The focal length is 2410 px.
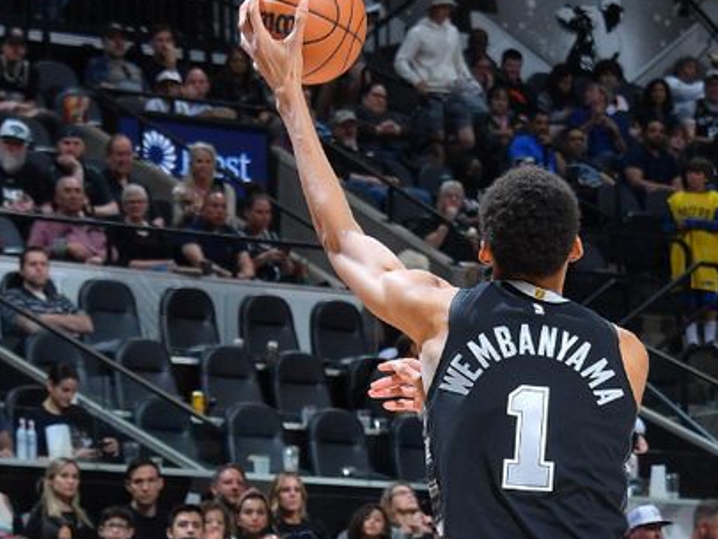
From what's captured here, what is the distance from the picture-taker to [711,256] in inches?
760

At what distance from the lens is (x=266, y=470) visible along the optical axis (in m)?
15.1

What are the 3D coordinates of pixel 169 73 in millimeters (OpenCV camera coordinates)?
(-1562, -1615, 19984)

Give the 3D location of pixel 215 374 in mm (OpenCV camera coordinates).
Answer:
(-952, 700, 16064)

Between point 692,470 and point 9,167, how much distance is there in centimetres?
524

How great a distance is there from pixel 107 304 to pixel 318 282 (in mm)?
2541

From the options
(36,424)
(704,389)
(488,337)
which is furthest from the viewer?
(704,389)

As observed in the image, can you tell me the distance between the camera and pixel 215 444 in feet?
49.4

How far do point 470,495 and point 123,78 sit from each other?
14804mm

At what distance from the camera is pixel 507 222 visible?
5.52 m

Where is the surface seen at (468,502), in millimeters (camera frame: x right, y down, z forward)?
(243, 516, 5332)

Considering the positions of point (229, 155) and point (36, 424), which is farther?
point (229, 155)

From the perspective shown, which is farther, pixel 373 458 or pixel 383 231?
pixel 383 231

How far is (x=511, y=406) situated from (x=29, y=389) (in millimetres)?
9513

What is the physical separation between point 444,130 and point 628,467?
15.8 meters

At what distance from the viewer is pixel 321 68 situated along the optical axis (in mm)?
6461

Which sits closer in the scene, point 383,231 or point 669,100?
point 383,231

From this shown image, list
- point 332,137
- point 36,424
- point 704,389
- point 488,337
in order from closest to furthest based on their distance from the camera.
point 488,337, point 36,424, point 704,389, point 332,137

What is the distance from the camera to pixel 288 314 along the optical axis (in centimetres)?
1734

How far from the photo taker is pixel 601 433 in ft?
17.7

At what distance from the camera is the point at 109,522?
1272 cm

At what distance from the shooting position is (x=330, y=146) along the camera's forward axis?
66.2ft

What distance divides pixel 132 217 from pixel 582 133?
5.30 metres
